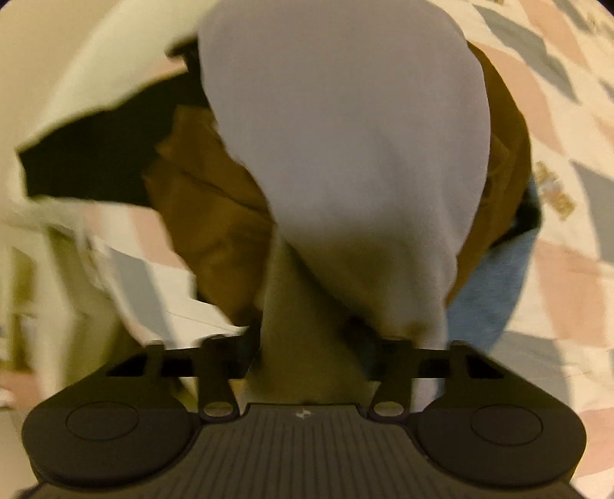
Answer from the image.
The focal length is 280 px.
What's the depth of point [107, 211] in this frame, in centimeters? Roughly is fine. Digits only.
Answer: 37
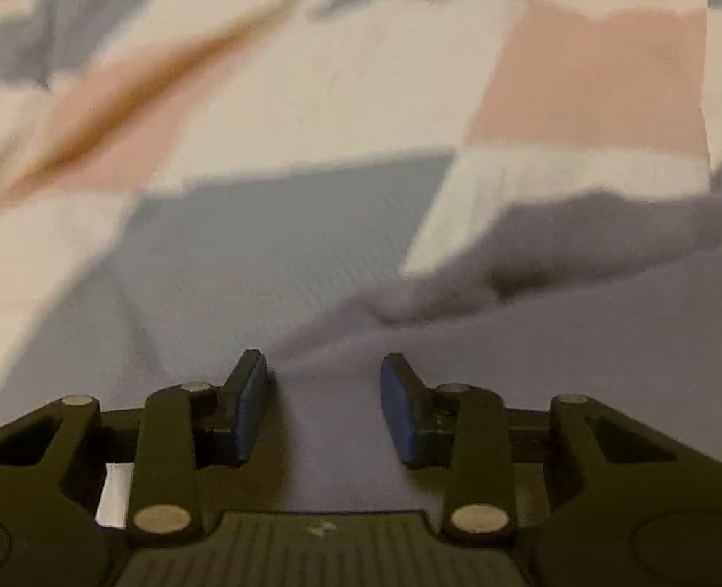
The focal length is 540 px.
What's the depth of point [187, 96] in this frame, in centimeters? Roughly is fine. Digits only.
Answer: 25
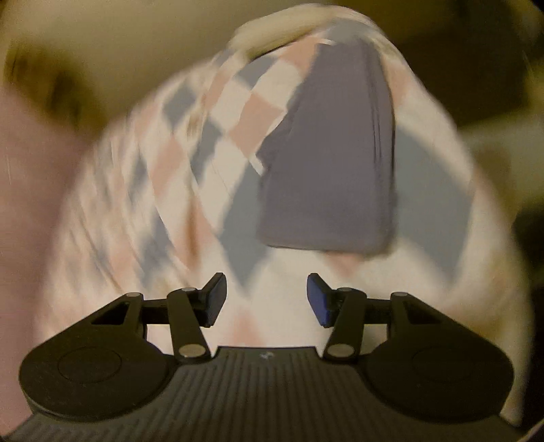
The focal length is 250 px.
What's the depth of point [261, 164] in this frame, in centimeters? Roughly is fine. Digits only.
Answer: 41
